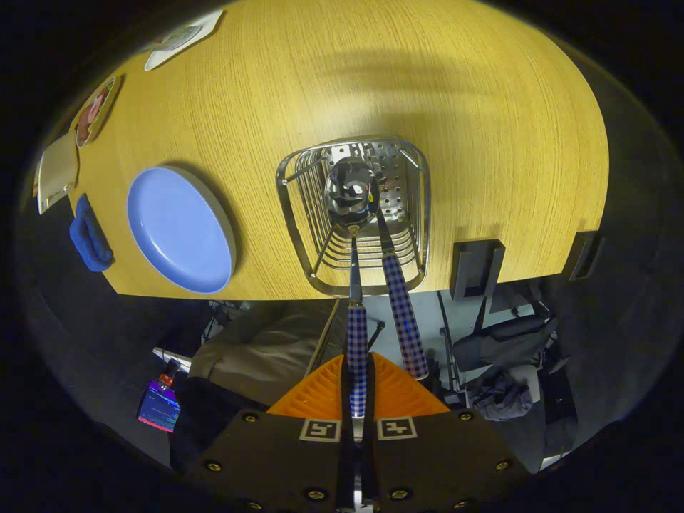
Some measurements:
Which has the larger depth value, the point at 446,160 or the point at 303,320?
The point at 303,320
Between the point at 519,340 and the point at 251,147, what's closest to the camera?
The point at 251,147
Where in the image can you see the blue plate?
179,228
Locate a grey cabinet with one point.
Not found
